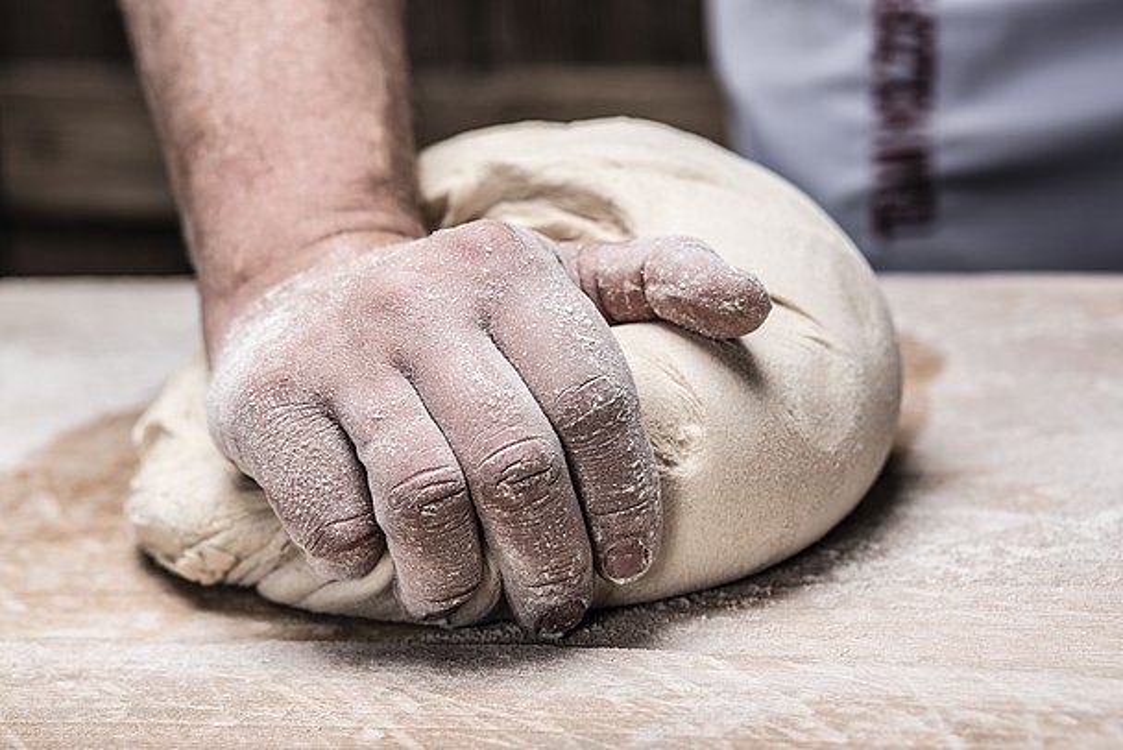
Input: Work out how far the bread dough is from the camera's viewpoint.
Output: Roughly 0.741 m
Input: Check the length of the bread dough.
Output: Roughly 0.270 m
